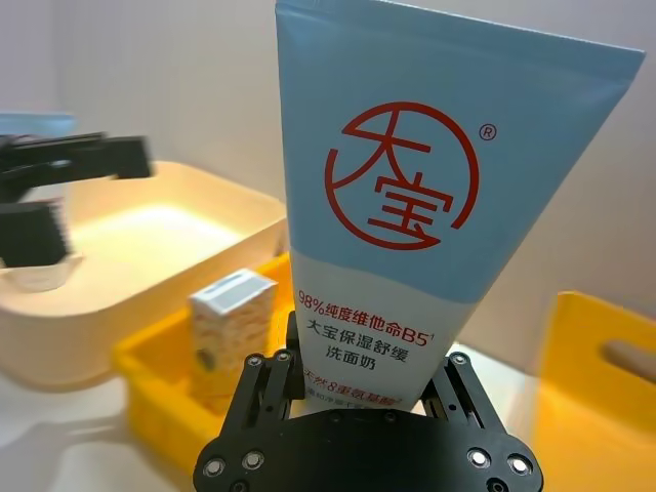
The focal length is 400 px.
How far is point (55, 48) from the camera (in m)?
0.70
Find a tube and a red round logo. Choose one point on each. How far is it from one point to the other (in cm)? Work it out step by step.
Tube: at (436, 128), depth ≈ 9.0 cm
Red round logo: at (413, 199), depth ≈ 9.9 cm
Difference in the image plane ≈ 1.5 cm
Depth difference = 9.9 − 9.0 = 0.9 cm
Total distance = √(difference in the image plane² + depth difference²) = √(1.5² + 0.9²) = 1.7 cm
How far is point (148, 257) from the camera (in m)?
0.51
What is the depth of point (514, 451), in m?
0.11
